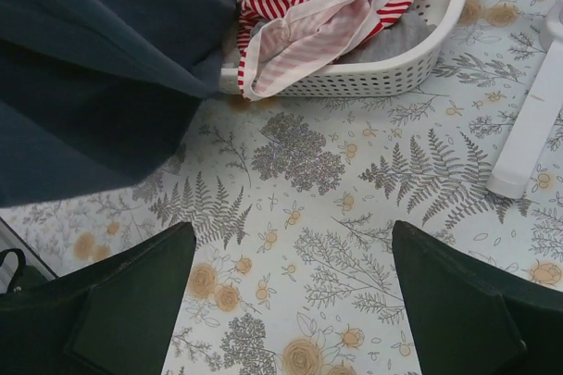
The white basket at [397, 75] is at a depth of 349 mm.
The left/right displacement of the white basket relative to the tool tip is 98 mm right.
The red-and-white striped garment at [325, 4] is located 242 mm from the end effector's fingertips.
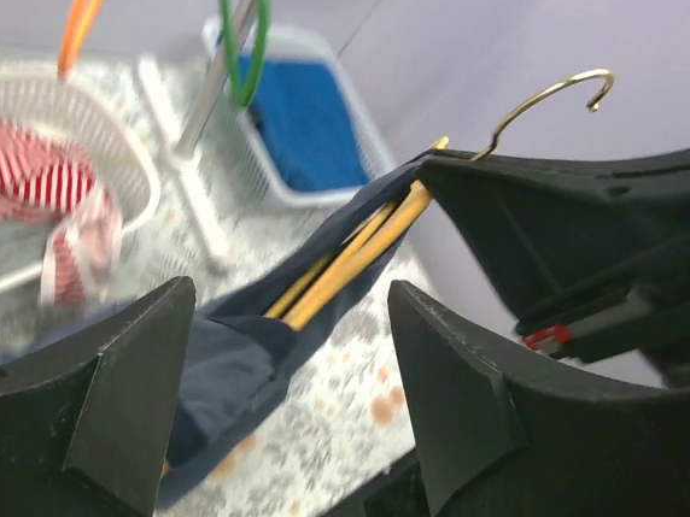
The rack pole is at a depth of 493 mm.
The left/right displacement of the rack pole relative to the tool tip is 54 mm left.
